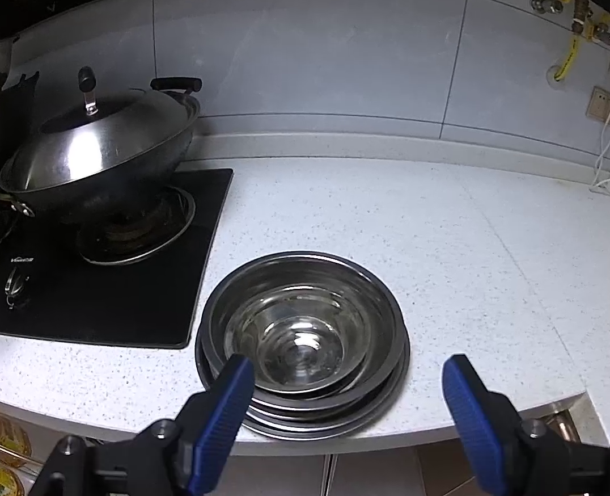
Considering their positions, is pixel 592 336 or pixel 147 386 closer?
pixel 147 386

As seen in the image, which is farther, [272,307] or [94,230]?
[94,230]

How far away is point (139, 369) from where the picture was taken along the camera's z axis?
0.304 meters

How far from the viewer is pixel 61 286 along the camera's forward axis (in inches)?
15.06

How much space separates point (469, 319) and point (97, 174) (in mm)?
437

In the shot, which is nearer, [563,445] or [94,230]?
[563,445]

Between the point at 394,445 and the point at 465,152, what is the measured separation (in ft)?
2.025

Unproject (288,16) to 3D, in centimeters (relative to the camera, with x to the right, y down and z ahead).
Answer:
(-4.2, -40.8, 51.7)

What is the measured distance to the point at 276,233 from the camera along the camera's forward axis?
0.480 meters

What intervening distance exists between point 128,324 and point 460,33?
2.331 feet

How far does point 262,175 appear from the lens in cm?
61.5

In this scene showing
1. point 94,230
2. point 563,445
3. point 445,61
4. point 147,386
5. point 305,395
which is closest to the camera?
point 563,445

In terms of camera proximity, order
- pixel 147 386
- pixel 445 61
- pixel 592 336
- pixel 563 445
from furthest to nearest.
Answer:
pixel 445 61, pixel 592 336, pixel 147 386, pixel 563 445

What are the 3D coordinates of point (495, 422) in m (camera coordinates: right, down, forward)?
(0.047, 0.044, 0.070)

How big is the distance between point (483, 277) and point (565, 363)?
0.523 feet

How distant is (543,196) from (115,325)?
2.616 ft

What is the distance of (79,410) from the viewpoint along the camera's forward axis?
0.260 m

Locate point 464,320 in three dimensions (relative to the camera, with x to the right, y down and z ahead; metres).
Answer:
(0.178, 0.082, 0.356)

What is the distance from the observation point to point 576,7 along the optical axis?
0.405 meters

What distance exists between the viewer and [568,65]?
0.494 m

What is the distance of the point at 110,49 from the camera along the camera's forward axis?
1.715 feet

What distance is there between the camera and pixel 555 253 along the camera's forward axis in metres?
0.458

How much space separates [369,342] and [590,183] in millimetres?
869
